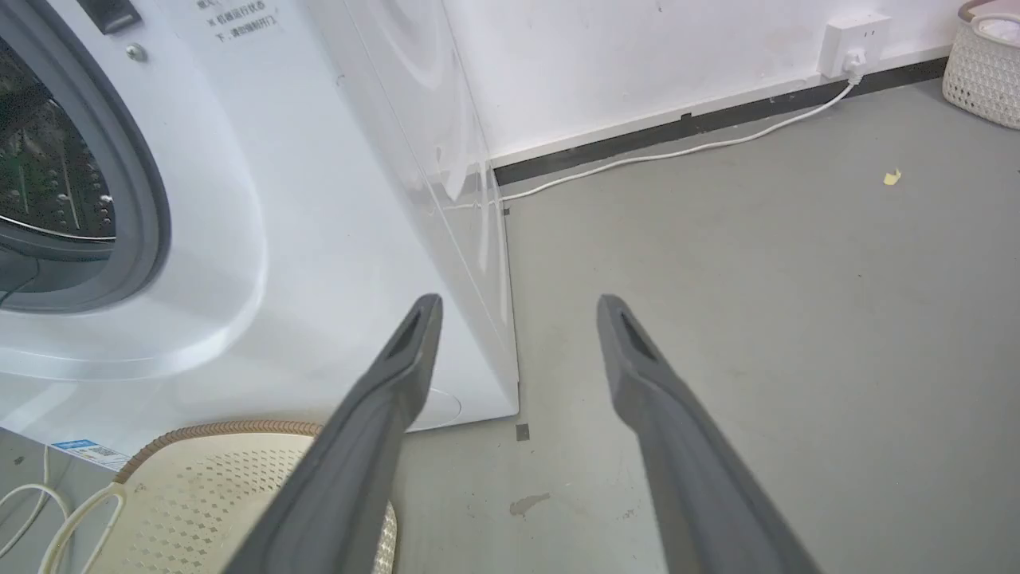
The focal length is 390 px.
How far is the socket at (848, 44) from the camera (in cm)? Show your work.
Physical size ≈ 10.5 cm
Endpoints: (823, 39), (881, 52)
Size in pixels = sqrt((881 - 823)^2 + (52 - 39)^2) = 59 px
Depth = focal length * physical size / size in pixels = 390 * 10.5 / 59 = 69.4 cm
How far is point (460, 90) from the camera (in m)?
0.578
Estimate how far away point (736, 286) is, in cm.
53.8
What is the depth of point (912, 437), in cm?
36.8
